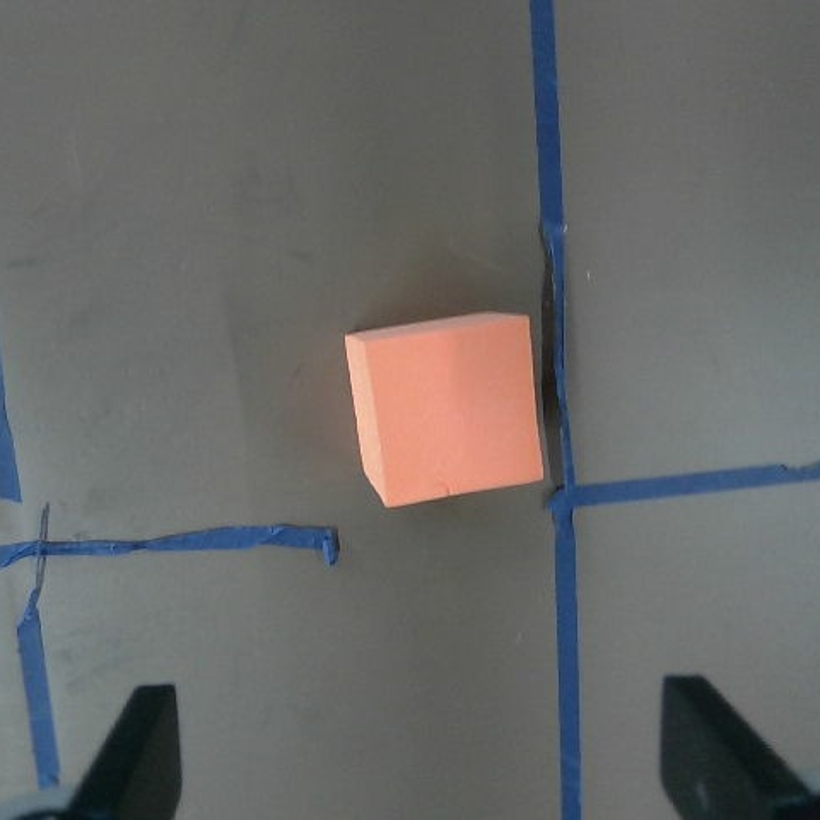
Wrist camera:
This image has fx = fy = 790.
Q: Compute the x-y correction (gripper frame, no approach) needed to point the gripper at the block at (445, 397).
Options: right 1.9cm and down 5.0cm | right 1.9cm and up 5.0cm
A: right 1.9cm and up 5.0cm
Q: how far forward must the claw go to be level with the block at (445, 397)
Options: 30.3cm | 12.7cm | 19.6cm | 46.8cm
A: 12.7cm
